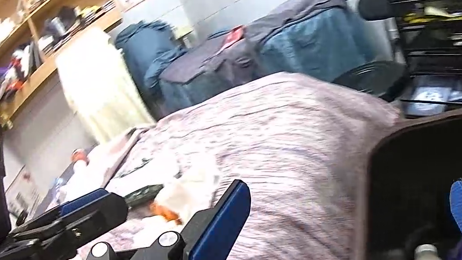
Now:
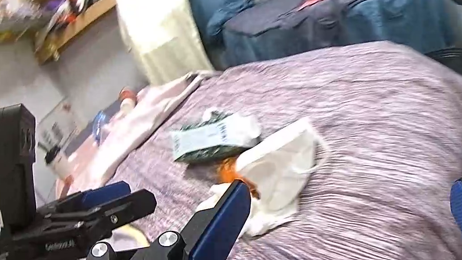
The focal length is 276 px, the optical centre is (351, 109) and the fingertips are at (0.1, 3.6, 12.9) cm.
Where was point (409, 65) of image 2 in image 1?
[292, 91]
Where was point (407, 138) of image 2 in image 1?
[277, 155]
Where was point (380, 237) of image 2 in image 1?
[250, 236]
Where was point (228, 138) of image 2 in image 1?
[153, 179]
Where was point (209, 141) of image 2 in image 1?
[139, 183]
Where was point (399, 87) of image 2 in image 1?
[277, 113]
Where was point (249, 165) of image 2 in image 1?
[170, 198]
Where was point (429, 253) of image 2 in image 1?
[297, 247]
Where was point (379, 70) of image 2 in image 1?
[266, 100]
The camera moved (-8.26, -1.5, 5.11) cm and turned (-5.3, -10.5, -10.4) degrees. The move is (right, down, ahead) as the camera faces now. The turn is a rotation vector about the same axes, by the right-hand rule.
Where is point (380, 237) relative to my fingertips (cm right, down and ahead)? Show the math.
Same point in image 1: (250, 236)
Lens distortion: too large to triangulate
Estimated depth ≈ 17.5 cm
Right of the camera ≈ 2.0 cm
Down from the camera ≈ 8.8 cm
From the fingertips = (right, down, depth) − fingertips = (2.0, 8.8, 17.5) − (0.1, 3.6, 12.9) = (1.9, 5.2, 4.6) cm
Would closing now pinch that exact spot? no
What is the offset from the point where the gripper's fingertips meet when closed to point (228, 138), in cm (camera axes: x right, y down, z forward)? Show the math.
Same point in image 1: (153, 179)
Lens distortion: too large to triangulate
Estimated depth ≈ 31.8 cm
Right of the camera ≈ -15.4 cm
Down from the camera ≈ 3.7 cm
From the fingertips = (right, down, depth) − fingertips = (-15.4, 3.7, 31.8) − (0.1, 3.6, 12.9) = (-15.5, 0.1, 18.9) cm
Would closing now pinch that exact spot? no
